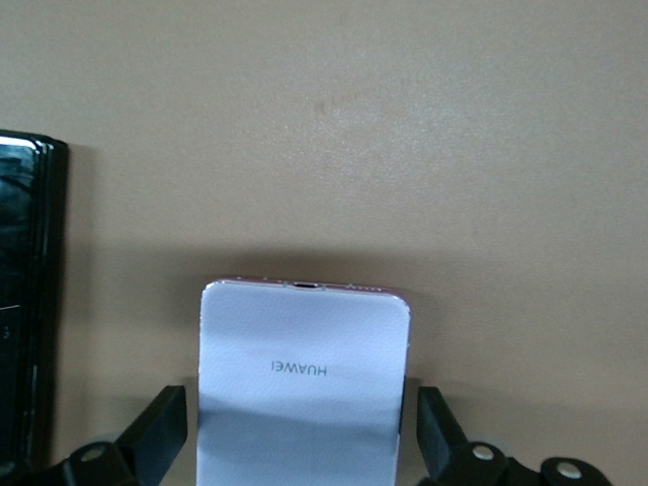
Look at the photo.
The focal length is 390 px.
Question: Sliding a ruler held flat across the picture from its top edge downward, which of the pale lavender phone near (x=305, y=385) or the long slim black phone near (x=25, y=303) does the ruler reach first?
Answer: the long slim black phone

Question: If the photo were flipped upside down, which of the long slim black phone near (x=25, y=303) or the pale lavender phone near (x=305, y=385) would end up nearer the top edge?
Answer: the pale lavender phone

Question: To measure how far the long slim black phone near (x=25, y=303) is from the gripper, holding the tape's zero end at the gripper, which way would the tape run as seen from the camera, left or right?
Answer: left

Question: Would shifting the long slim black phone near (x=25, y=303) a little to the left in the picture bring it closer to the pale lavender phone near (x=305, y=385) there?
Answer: no

